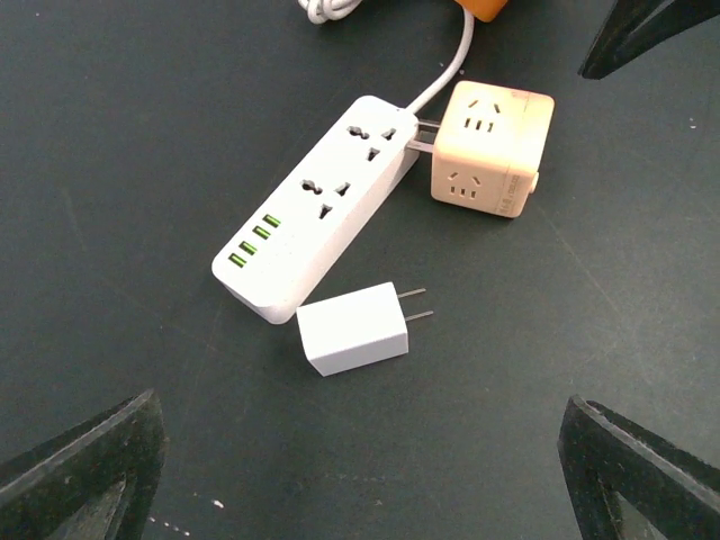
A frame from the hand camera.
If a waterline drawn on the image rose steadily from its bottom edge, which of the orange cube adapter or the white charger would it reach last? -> the orange cube adapter
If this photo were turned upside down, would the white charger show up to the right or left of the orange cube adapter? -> right
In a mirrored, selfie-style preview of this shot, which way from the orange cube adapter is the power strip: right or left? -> right
